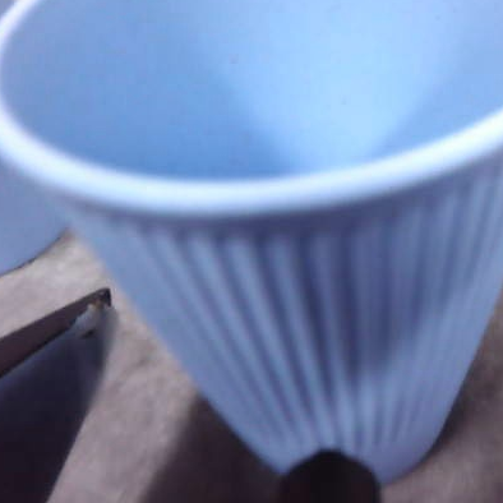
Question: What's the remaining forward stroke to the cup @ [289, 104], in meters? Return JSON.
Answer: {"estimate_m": 0.016}

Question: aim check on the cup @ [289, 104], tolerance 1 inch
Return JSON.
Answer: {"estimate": false}

